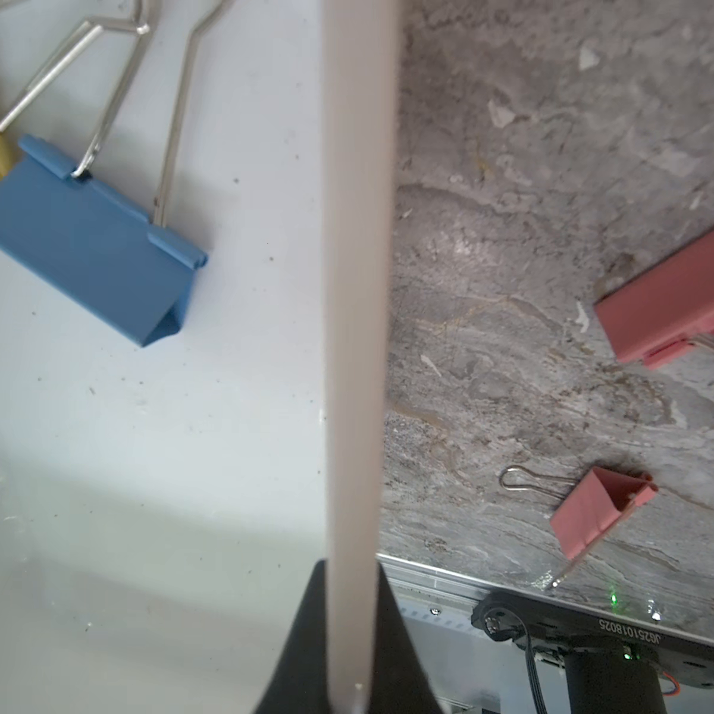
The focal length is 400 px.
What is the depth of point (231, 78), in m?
0.096
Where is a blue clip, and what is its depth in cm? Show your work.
Location: (66, 226)
Edge pixels: (59, 289), (123, 196)
Apparent size = √((123 - 59)² + (289 - 196)²) = 113 px
Actual size ≈ 2.9 cm
Distance from the camera = focal length · actual size / apparent size = 400 · 2.9 / 113 = 10.3 cm
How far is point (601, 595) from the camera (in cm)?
27.8
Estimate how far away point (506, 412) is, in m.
0.170
